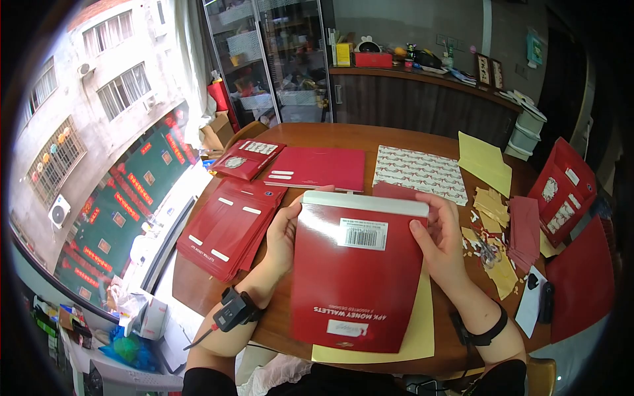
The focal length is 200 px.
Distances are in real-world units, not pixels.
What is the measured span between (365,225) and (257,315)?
224mm

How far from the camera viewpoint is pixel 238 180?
55.5 cm

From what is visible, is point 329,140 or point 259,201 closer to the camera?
point 259,201

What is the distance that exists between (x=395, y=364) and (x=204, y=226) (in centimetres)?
51.2

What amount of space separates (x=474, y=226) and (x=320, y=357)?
44.0cm

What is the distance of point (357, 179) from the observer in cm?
50.9

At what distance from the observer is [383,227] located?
0.283m

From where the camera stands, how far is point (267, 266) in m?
0.289

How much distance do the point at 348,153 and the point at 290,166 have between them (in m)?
0.176

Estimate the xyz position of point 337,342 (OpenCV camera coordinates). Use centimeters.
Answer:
(3.1, 22.3, 27.6)

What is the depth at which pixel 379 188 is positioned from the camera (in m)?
0.456

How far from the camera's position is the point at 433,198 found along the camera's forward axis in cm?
25.2

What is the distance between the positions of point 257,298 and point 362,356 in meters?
0.199

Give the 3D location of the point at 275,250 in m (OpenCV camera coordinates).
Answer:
(-0.064, 0.063, 0.285)

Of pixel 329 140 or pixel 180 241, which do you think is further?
pixel 329 140

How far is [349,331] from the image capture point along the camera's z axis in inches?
10.79

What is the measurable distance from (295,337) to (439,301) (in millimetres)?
267

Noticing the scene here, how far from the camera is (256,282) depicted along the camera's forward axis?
282mm

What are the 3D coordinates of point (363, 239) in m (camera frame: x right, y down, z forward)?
(0.064, 0.047, 0.284)

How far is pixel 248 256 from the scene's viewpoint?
39.6 centimetres
